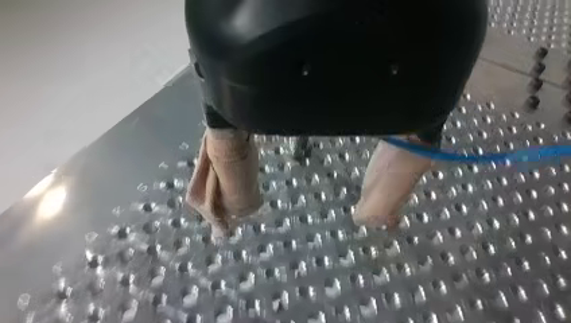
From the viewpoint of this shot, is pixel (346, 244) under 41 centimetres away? yep
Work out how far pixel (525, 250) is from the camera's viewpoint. It's about 24.2 centimetres away.
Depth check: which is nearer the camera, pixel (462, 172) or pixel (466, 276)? Pixel (466, 276), it seems.
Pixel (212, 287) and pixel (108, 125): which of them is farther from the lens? Pixel (108, 125) is farther.
